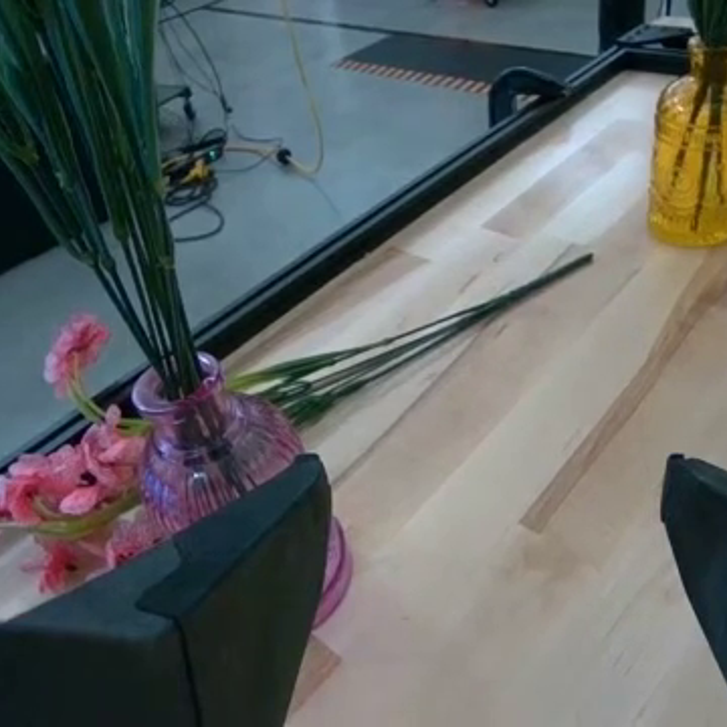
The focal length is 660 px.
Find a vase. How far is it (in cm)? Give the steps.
Location: (707, 104)
Edge pixels: (696, 245), (714, 49)
Apparent span = sqrt((714 - 696)^2 + (245 - 49)^2) = 197 px
Physical span ≈ 12.2 cm
Distance = focal length * physical span / apparent span = 660 * 12.2 / 197 = 40.9 cm
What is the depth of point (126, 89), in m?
0.151
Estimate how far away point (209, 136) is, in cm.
292.4
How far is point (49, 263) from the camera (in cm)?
229.8
